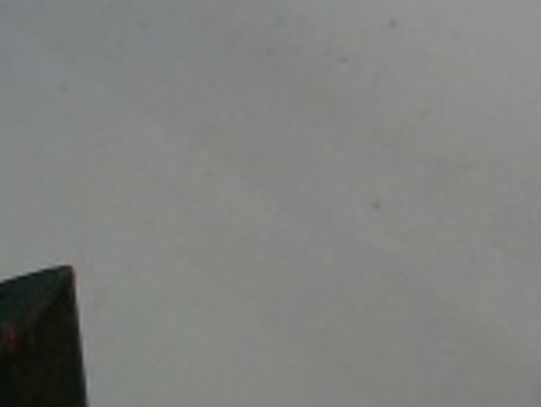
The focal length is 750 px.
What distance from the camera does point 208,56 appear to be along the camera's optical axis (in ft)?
0.964

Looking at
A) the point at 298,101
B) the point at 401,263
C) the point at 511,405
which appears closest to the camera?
the point at 511,405

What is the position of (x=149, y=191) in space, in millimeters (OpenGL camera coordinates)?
(-44, 4, -283)

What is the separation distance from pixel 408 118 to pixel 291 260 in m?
0.066

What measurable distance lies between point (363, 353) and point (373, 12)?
0.128 metres

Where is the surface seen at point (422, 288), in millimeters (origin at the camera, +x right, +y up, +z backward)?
(52, -29, -252)

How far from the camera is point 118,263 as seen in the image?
277mm

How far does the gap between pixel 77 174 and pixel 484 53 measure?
0.517 ft

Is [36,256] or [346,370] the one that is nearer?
[346,370]

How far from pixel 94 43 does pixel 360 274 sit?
0.462 ft

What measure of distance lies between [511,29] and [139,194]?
0.491 feet

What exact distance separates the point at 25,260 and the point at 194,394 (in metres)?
0.083

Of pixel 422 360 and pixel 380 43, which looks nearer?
pixel 422 360

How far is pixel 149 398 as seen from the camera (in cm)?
26.1

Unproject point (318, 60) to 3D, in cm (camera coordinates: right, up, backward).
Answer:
(1.9, 5.3, -28.4)

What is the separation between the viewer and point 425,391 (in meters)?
0.242

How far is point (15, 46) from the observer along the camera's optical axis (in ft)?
1.027

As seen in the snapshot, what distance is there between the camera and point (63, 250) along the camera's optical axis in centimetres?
28.4

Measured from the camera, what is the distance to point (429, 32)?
10.97 inches

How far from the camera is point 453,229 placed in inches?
10.06

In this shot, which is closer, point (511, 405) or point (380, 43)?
point (511, 405)

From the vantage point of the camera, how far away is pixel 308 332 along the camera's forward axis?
256mm

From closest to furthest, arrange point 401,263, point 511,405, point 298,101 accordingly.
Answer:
point 511,405, point 401,263, point 298,101
